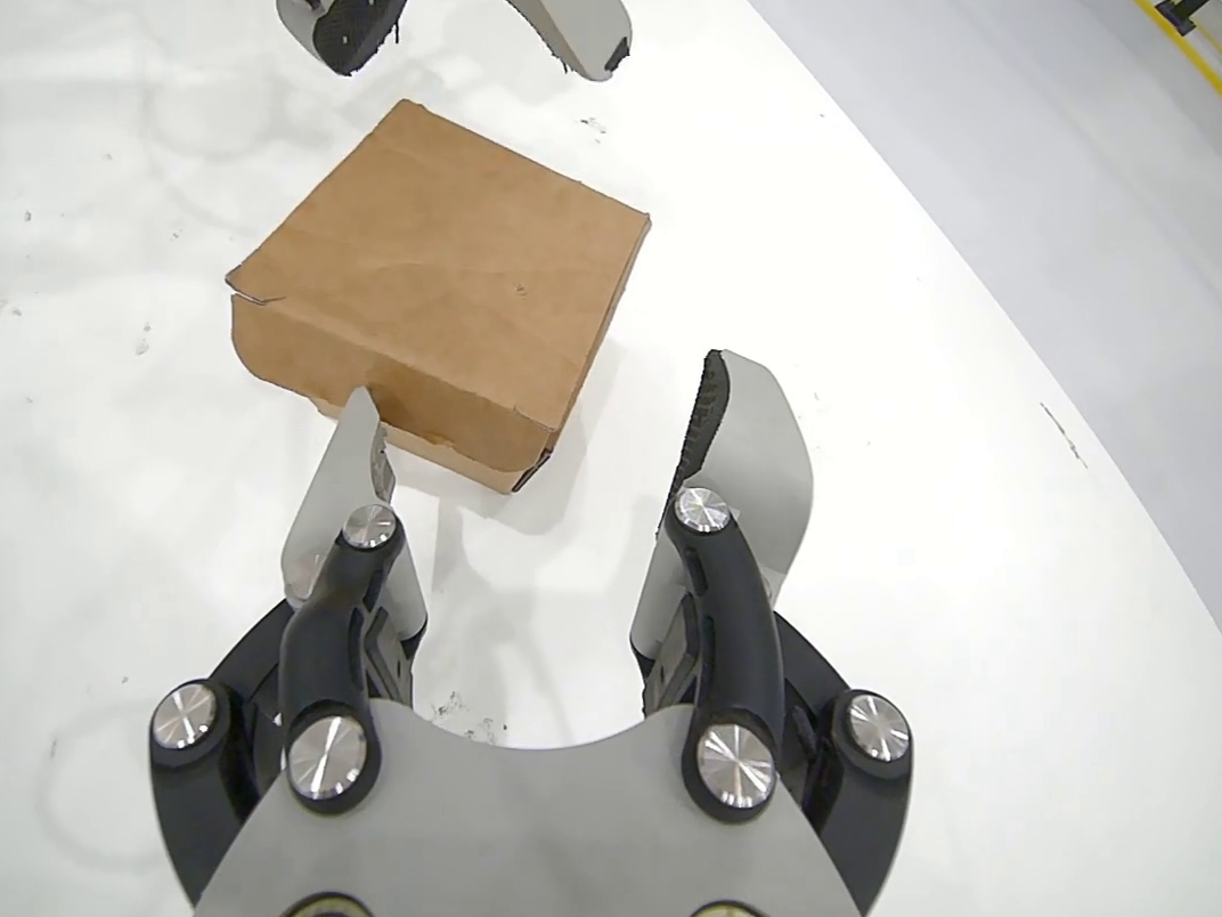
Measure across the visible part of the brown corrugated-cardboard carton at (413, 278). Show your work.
Physical size: about 8.0 cm
Opposite edges: (287, 218), (590, 363)
Apparent size = sqrt((590 - 287)^2 + (363 - 218)^2) = 336 px
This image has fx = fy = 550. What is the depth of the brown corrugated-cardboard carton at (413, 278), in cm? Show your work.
Distance = focal length * physical size / apparent size = 550 * 8.0 / 336 = 13.1 cm
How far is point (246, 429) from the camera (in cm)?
20.8
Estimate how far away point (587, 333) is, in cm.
13.1
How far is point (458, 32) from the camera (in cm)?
27.5
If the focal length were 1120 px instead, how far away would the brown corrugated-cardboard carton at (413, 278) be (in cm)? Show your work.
Distance = focal length * physical size / apparent size = 1120 * 8.0 / 336 = 26.7 cm
